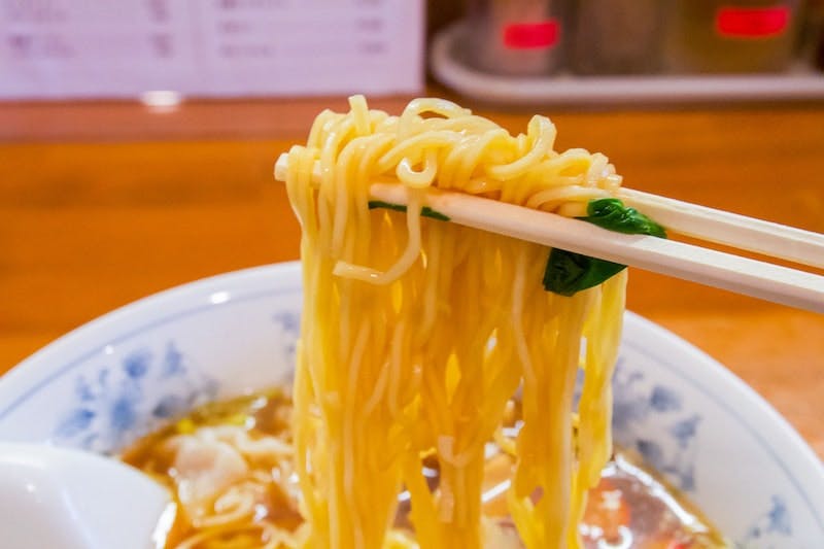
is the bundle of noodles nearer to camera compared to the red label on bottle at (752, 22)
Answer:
Yep.
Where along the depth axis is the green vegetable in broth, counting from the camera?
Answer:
~0.345 metres.
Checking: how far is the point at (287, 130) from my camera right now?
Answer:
~0.630 metres.
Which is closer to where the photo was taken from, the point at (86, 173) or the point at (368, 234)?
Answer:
The point at (368, 234).
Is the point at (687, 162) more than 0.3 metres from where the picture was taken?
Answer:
Yep.
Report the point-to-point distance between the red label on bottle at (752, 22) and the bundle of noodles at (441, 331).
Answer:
~0.345 metres.
